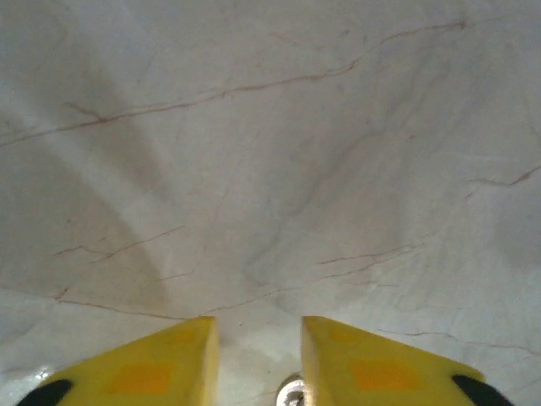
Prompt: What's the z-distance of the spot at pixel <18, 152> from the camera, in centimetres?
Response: Estimated at 7.5 centimetres.

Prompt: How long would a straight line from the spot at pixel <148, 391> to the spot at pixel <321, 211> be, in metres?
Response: They're about 0.059 metres apart.

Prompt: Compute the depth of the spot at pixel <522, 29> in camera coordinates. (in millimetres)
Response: Roughly 113 millimetres.

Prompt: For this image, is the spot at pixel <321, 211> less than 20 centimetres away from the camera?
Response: Yes.

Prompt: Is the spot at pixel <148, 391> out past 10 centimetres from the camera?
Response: No.

